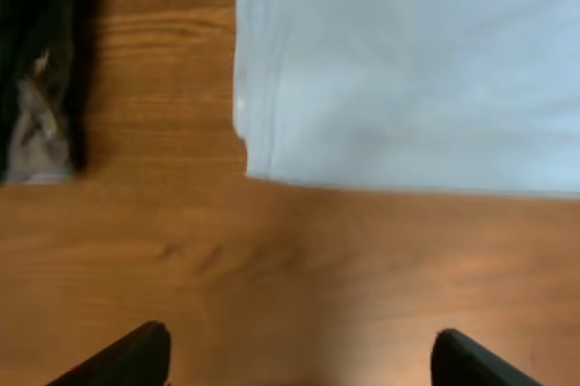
The cloth located at (502, 96) is positioned to the gripper's right.
The cloth located at (502, 96) lies at roughly 21.3 cm from the camera.
